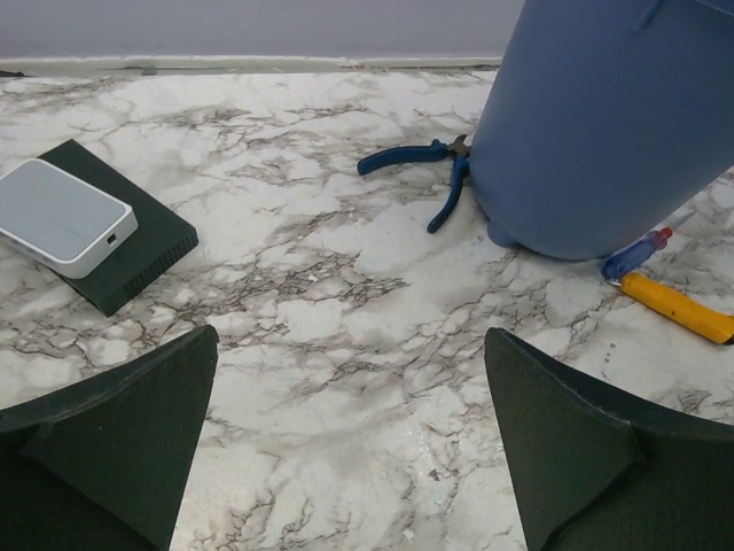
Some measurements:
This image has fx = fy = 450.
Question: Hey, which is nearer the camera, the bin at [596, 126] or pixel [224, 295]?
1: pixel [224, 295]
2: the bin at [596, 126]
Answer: 2

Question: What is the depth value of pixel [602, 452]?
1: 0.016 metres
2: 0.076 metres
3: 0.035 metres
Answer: 2

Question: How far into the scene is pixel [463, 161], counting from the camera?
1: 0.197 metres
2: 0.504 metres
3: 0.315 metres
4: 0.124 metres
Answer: 2

